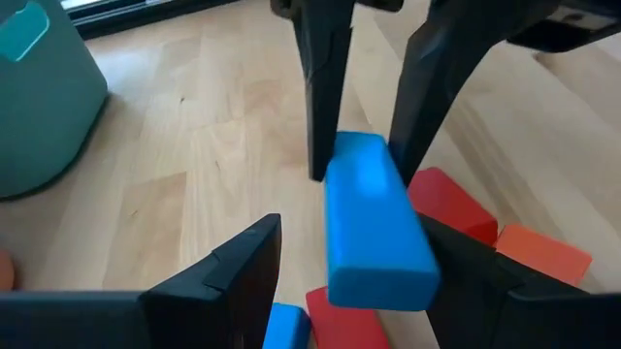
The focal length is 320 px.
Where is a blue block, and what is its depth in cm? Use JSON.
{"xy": [382, 267], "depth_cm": 6.8}
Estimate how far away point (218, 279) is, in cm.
6.3
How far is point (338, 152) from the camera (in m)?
0.113
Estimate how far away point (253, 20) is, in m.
0.363
